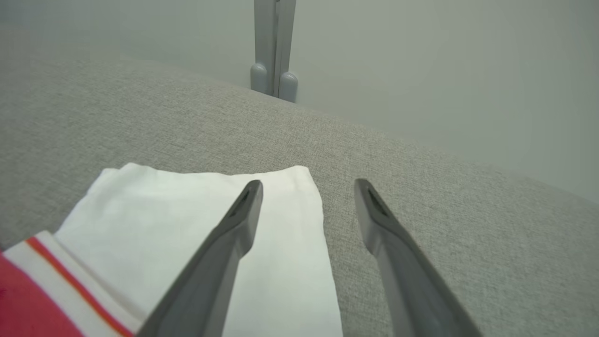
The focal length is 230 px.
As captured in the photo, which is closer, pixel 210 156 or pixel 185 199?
pixel 185 199

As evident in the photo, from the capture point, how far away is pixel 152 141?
175 millimetres

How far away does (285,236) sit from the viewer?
14.5cm

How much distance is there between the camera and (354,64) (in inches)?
17.05

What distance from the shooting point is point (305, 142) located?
0.21 metres

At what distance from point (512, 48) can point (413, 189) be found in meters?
0.35

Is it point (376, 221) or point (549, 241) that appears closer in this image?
point (376, 221)

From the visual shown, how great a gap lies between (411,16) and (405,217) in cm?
34.2

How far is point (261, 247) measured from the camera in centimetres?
13.8

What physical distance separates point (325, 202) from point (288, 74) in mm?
387

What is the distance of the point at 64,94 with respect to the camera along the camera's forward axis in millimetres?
192

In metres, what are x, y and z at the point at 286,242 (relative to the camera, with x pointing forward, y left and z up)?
(0.143, 0.008, -0.047)

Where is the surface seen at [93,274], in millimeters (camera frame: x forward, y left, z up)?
(113, 104, -54)

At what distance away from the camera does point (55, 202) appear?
0.13m

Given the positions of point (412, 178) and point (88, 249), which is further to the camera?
point (412, 178)

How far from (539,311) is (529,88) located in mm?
402

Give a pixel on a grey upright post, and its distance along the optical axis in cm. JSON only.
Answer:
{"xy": [270, 47], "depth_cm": 45.3}

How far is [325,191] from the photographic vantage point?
177 mm
